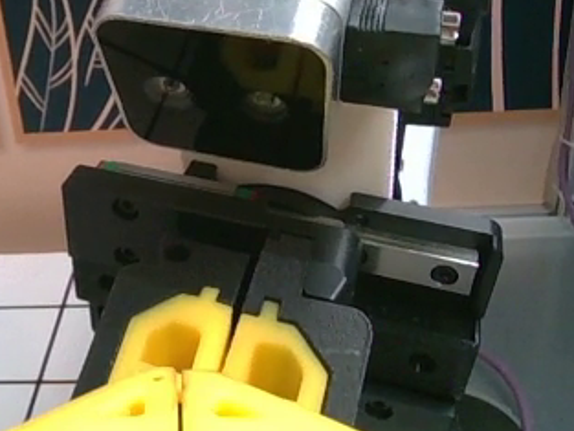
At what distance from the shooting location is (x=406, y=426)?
0.614 ft

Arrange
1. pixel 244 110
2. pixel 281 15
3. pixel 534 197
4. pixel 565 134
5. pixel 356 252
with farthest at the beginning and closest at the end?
pixel 534 197 → pixel 565 134 → pixel 356 252 → pixel 244 110 → pixel 281 15

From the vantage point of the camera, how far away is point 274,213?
0.17 m

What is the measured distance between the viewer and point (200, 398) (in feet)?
0.27

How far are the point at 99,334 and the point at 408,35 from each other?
0.08 metres

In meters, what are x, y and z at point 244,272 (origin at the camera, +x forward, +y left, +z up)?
(0.158, 0.009, -0.012)

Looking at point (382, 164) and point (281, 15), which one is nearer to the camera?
point (281, 15)

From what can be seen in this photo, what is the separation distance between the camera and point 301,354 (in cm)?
14.4

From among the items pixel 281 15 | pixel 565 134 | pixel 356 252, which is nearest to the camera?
pixel 281 15

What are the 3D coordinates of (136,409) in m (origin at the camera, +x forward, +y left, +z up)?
(0.082, 0.017, -0.022)

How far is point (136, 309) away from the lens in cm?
15.0

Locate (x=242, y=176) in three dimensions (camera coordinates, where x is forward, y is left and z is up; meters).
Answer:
(0.183, 0.011, 0.010)

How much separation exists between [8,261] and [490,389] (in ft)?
1.54

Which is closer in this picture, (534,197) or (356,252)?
(356,252)

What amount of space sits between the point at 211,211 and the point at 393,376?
0.199 feet

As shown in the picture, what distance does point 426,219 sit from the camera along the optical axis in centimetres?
17.2

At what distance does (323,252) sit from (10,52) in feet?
2.11

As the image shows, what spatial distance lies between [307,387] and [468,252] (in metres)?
0.05

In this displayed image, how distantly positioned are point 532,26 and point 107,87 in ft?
1.39

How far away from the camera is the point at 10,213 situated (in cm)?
79.0

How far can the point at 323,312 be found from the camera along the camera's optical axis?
14.9cm

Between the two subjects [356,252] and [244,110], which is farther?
[356,252]

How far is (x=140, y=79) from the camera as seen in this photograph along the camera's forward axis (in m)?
0.14
